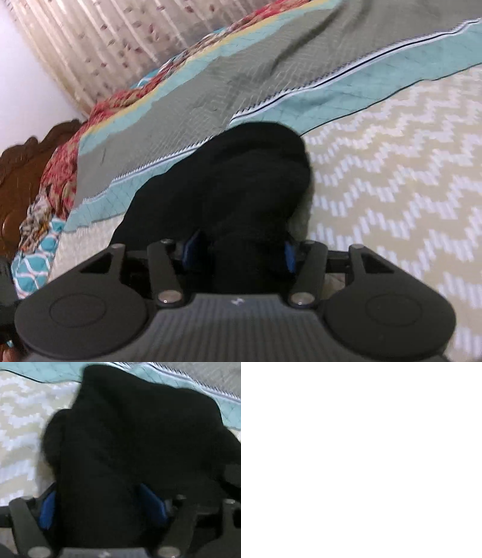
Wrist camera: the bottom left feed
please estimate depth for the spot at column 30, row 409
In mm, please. 224 millimeters
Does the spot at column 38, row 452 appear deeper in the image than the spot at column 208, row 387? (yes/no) no
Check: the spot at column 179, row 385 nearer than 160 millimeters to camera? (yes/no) no
